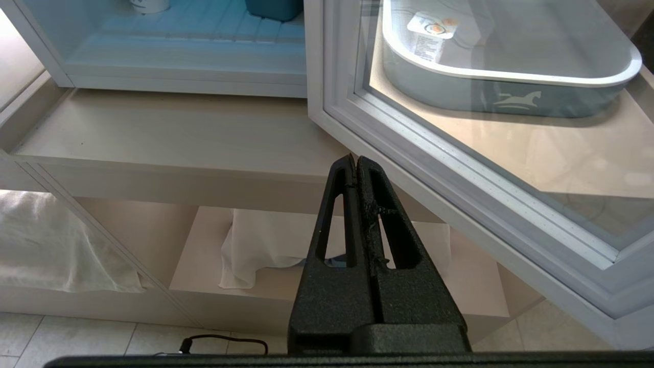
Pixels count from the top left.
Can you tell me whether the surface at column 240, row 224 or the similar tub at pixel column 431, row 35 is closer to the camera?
The similar tub at pixel column 431, row 35.

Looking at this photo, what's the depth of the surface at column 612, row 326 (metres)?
0.243 metres.

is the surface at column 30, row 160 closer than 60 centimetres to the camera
Yep.

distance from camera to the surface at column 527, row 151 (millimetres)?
414 millimetres.

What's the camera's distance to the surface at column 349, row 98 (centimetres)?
35.2 centimetres.

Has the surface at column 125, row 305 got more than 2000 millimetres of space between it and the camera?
Nope.

